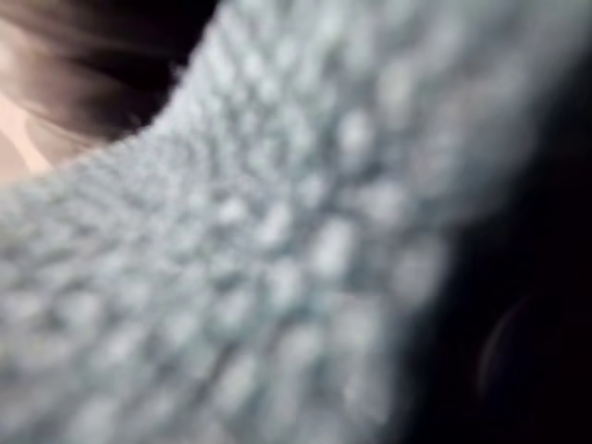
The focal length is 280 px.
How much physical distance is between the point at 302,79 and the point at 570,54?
4.8 centimetres

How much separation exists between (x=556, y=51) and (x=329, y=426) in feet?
0.226

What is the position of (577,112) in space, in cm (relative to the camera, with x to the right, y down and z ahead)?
(4.1, -1.7, 3.9)

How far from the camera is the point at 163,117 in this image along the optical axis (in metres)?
0.068

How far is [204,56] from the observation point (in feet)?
0.203

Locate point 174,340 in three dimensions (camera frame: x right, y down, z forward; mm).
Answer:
(-12, 11, 29)

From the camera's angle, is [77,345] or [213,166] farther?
[213,166]

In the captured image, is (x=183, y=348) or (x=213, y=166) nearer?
(x=183, y=348)

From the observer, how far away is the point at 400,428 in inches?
1.20

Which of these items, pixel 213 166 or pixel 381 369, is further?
pixel 213 166

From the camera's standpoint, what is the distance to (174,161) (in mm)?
54

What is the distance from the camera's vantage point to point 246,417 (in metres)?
0.025

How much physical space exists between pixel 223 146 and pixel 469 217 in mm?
42

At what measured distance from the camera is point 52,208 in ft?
0.150

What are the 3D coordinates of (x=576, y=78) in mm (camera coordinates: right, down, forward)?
(51, -27, 48)

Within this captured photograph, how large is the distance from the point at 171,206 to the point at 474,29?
0.055 metres

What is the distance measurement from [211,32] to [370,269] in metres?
0.064

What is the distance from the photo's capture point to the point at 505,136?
44 mm

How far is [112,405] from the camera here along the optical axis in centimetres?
2.5

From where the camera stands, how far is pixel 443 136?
0.134 ft

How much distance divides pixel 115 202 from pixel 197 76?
36mm
